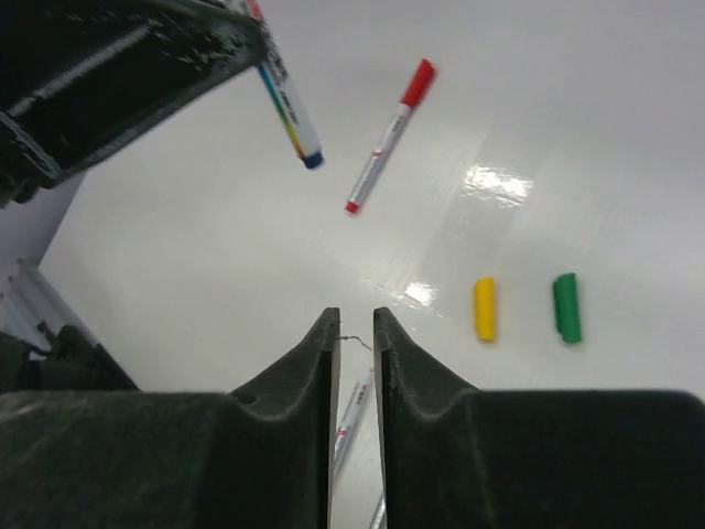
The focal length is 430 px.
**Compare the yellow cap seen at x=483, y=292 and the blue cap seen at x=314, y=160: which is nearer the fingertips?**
the blue cap

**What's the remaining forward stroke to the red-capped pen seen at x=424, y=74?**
approx. 26.7 centimetres

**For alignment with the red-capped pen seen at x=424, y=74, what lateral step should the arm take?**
right by 5.5 centimetres

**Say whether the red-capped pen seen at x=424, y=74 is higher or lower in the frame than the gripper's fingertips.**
higher

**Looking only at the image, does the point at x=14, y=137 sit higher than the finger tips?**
yes

